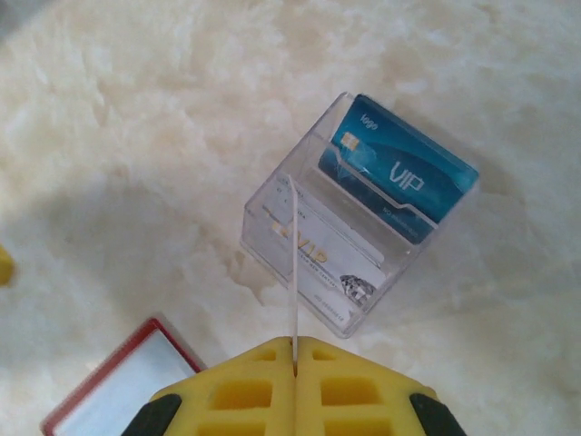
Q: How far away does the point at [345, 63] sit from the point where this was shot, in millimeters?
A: 314 millimeters
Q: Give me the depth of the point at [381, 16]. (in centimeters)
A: 33 centimeters
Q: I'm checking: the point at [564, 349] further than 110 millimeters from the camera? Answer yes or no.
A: yes
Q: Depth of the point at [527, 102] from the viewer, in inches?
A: 11 inches
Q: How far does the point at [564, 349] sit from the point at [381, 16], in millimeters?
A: 303 millimeters
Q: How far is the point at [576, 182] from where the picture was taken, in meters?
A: 0.26 meters
